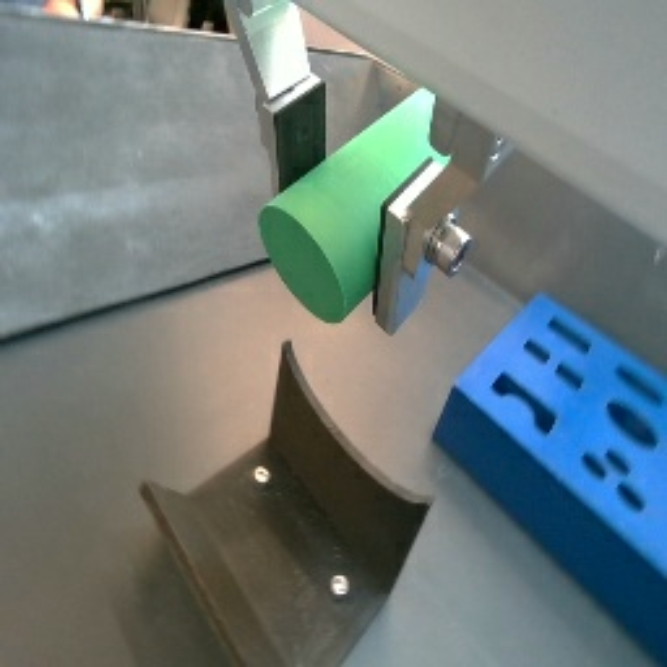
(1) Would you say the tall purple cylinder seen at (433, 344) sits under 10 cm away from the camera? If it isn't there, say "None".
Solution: None
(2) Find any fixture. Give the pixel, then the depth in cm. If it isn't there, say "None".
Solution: (282, 511), 27.2 cm
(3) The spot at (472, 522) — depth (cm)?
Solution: 31.3
